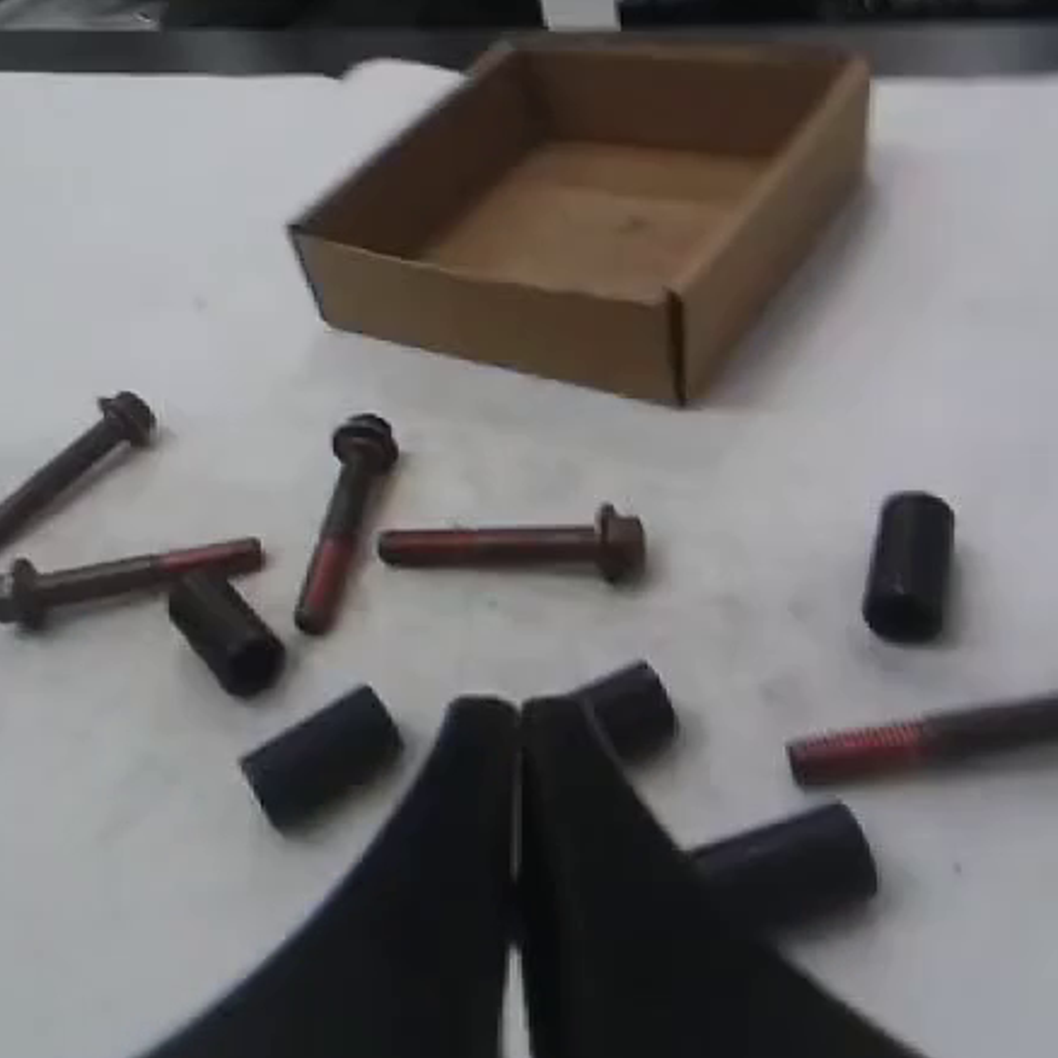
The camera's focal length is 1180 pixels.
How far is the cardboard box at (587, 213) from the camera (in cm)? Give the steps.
Real span ≈ 16.9 cm
Edge pixels: (332, 192), (816, 232)
Span in the image = sqrt((816 - 332)^2 + (232 - 192)^2) = 486 px
Distance = focal length * real span / span in the image = 1180 * 16.9 / 486 = 41.0 cm
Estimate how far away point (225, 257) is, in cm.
48.6
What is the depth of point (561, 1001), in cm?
7.7
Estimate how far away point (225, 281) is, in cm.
47.2
